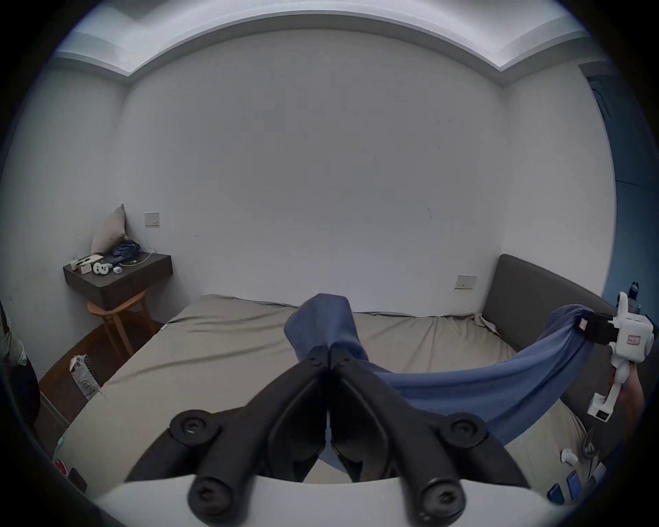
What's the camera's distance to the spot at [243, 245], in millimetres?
approximately 1038 millimetres
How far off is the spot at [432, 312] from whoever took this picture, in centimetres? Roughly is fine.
approximately 116 centimetres
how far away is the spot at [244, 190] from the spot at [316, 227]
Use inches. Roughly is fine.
approximately 18 inches
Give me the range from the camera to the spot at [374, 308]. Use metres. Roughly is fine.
approximately 1.15 metres
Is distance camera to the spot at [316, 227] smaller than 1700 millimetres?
yes
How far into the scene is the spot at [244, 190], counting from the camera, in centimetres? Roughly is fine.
approximately 95 centimetres
